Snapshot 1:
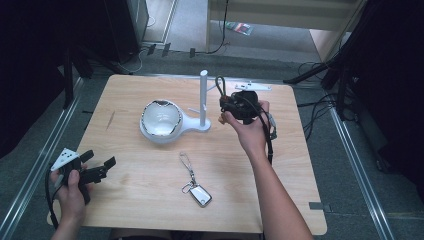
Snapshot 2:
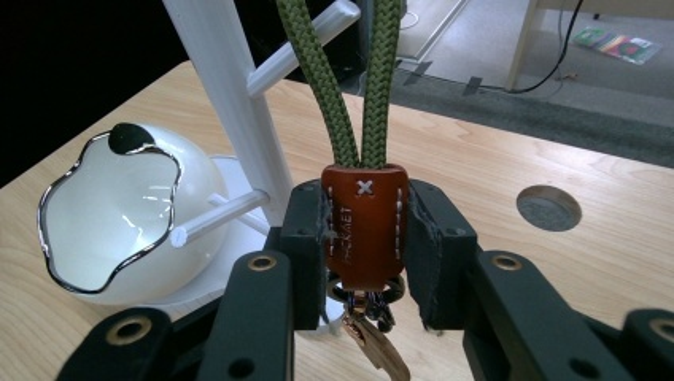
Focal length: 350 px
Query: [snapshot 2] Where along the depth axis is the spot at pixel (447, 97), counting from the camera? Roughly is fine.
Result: 1.42 m
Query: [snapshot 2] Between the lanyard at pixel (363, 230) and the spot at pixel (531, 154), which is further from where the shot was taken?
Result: the spot at pixel (531, 154)
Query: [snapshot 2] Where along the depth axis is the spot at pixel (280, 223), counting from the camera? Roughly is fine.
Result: 0.18 m
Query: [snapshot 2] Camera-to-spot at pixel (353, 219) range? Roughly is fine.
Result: 0.09 m
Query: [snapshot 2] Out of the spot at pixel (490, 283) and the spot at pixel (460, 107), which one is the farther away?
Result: the spot at pixel (460, 107)
